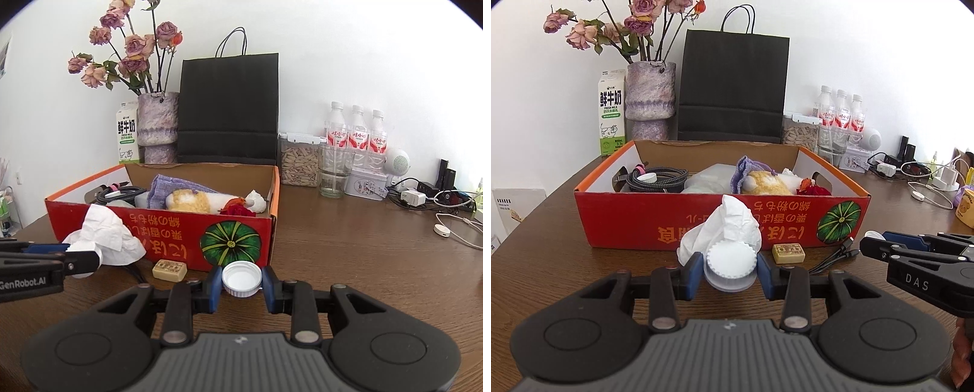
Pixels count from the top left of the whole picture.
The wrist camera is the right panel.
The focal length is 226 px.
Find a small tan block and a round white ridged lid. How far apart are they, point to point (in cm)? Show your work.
Small tan block: at (788, 252), depth ~ 22.6 cm
Round white ridged lid: at (731, 266), depth ~ 14.8 cm
Difference across the image ~ 6.1 cm
Depth difference = 22.6 - 14.8 = 7.8 cm
Straight-line distance = sqrt(difference across the image**2 + depth difference**2) = sqrt(6.1**2 + 7.8**2) = 9.9 cm
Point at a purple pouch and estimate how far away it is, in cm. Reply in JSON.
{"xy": [739, 173], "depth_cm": 26.1}
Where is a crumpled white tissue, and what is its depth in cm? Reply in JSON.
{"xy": [725, 231], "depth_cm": 16.2}
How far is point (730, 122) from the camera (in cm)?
52.2
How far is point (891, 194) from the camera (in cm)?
44.8
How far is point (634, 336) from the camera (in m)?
0.050
